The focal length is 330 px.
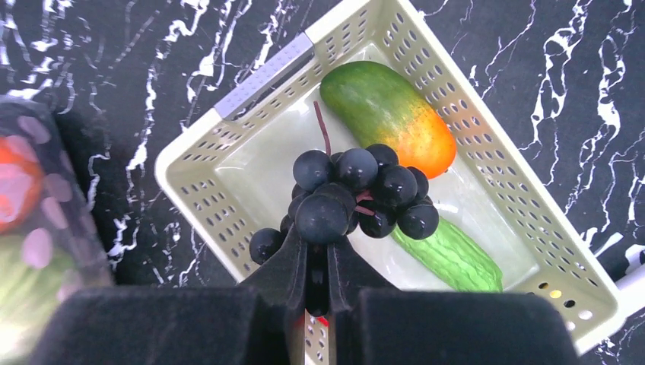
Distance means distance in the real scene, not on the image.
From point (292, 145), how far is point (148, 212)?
0.157m

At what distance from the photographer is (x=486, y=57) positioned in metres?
0.293

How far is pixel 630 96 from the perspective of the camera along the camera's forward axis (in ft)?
0.955

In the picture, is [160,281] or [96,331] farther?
[160,281]

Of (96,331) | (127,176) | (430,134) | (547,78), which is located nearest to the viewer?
(96,331)

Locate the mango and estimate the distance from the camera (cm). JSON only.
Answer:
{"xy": [388, 113], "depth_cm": 24.7}

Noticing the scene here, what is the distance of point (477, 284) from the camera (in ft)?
0.884

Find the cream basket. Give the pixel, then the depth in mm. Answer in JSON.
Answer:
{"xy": [252, 81], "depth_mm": 221}

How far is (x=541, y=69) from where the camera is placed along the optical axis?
292 millimetres

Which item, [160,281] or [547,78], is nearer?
[547,78]

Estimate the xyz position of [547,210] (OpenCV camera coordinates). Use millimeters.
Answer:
(155, 17, 226)

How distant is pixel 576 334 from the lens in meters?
0.239

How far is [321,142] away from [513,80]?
18.1 cm

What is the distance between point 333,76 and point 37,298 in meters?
0.274

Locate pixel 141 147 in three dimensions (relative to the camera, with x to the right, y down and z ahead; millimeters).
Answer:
(-174, -37, 314)

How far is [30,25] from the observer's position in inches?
12.06

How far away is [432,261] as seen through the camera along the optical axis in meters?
0.272

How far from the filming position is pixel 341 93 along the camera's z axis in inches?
10.04

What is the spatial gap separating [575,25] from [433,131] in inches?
6.91
